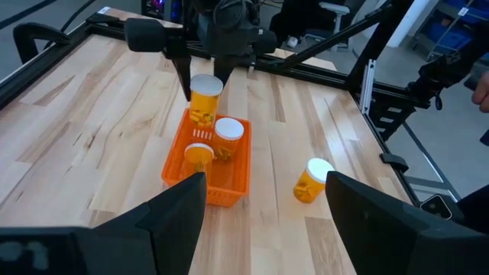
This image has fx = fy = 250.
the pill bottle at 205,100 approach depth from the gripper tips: 232mm
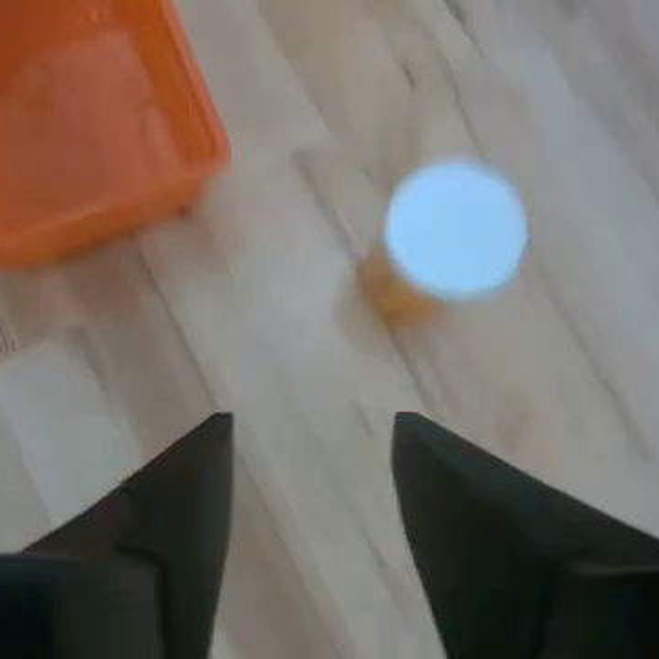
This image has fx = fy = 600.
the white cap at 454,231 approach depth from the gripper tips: 89mm
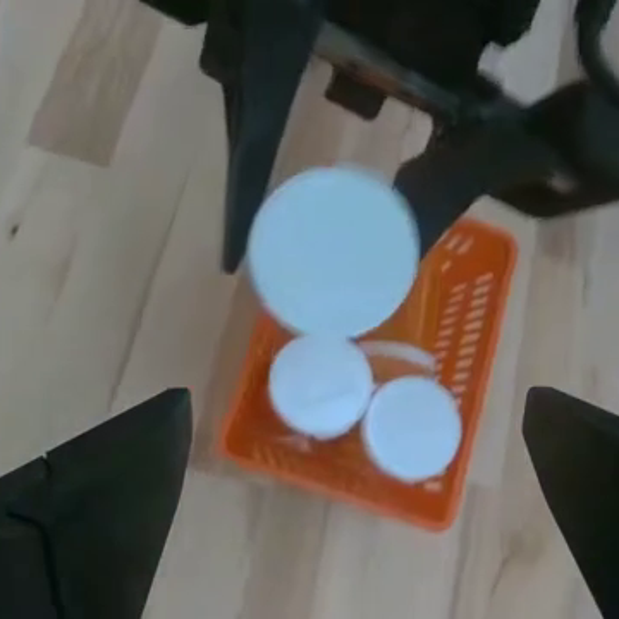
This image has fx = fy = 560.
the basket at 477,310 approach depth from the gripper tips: 176mm
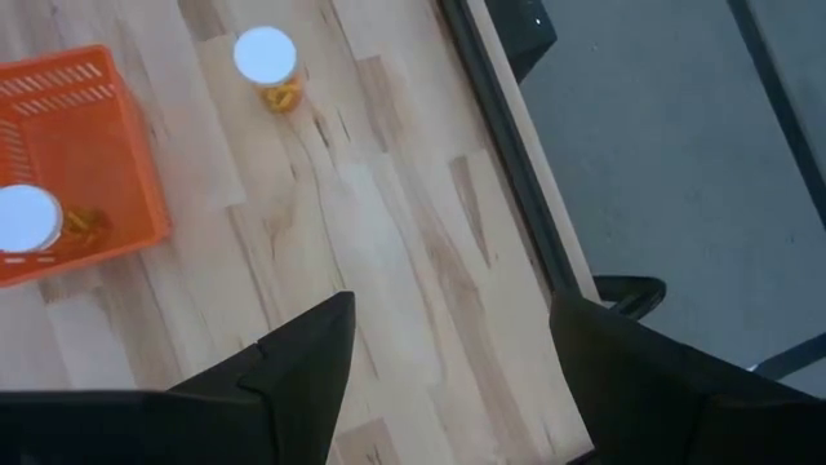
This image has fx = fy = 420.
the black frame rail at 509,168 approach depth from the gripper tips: 288mm
